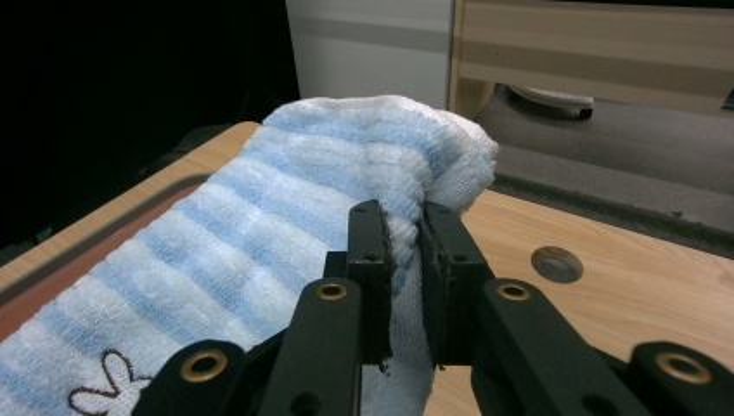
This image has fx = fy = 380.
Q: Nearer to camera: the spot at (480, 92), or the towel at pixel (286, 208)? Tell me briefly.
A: The towel at pixel (286, 208), by the look of it.
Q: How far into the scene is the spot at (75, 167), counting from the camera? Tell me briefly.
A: About 4.3 feet.
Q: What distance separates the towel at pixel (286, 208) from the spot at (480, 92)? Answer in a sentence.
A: It comes to 5.7 feet.
